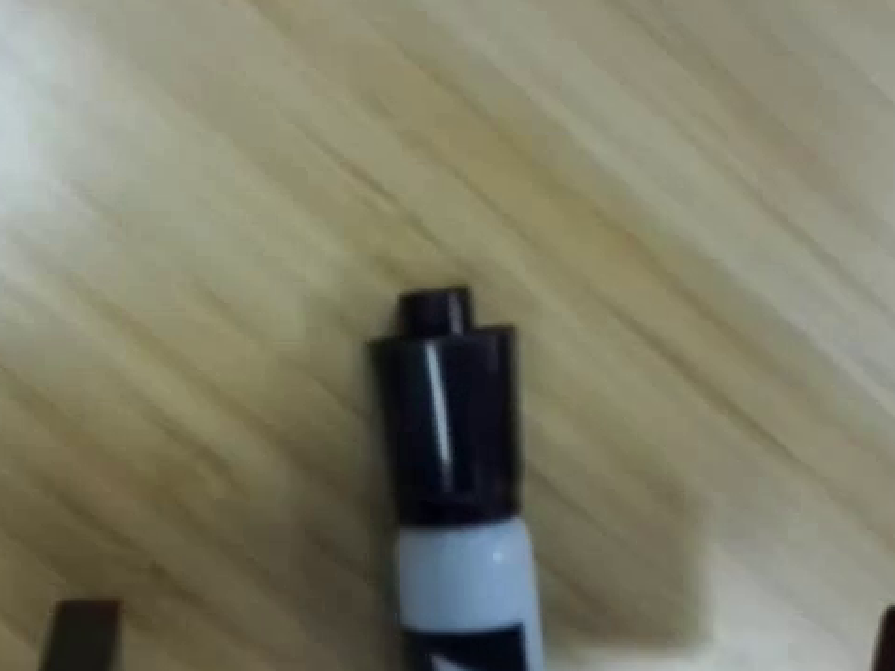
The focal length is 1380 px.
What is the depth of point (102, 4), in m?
0.16
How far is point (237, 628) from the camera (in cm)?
17.7
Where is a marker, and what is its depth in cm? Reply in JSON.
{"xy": [450, 418], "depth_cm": 15.7}
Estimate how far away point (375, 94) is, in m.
0.17
